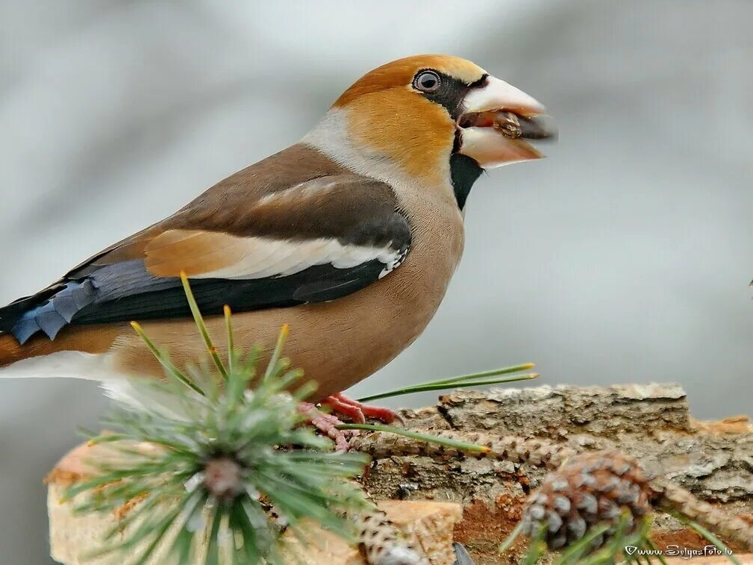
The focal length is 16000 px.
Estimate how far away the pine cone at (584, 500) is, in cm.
372.0
